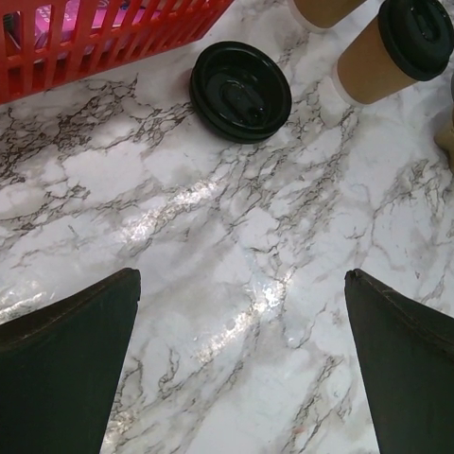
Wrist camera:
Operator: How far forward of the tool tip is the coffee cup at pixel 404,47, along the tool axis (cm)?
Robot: 25.8
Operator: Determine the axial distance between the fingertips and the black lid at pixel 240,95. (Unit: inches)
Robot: 8.9
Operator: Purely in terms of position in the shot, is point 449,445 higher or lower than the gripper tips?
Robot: Lower
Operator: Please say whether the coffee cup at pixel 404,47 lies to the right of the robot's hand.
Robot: Yes
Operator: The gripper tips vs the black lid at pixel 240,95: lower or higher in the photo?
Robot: Lower
